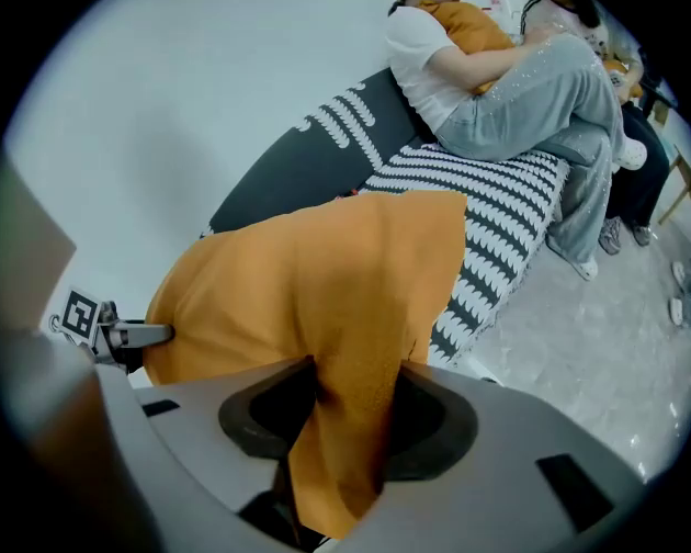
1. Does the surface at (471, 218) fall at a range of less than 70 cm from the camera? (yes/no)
yes
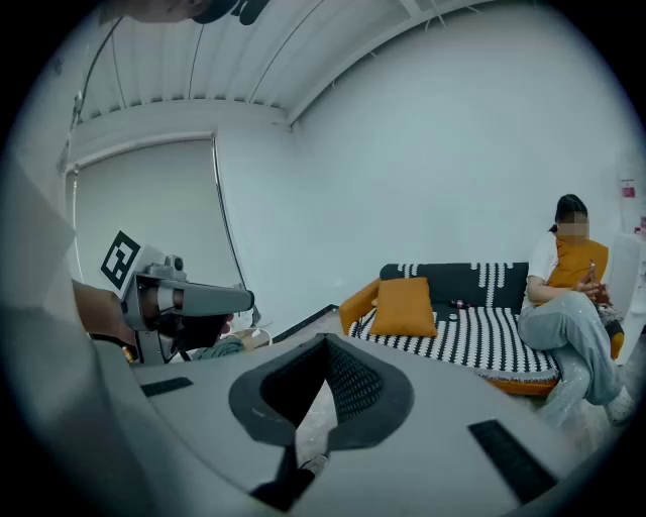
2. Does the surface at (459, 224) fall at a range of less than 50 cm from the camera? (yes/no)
no
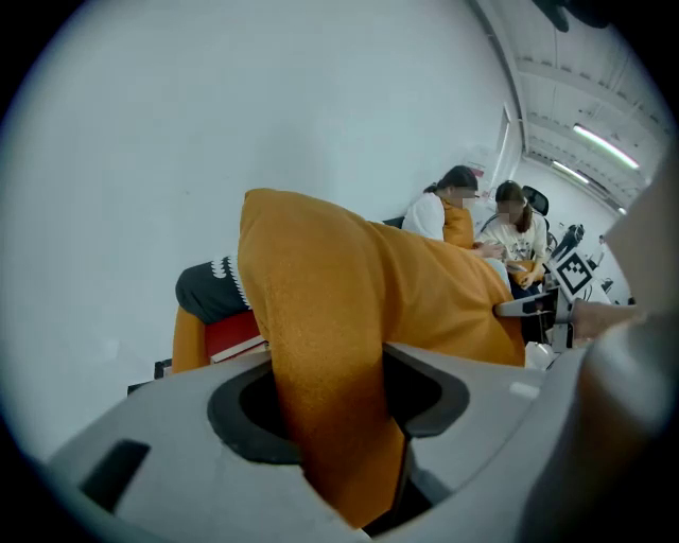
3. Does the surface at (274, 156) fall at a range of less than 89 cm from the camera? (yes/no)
yes
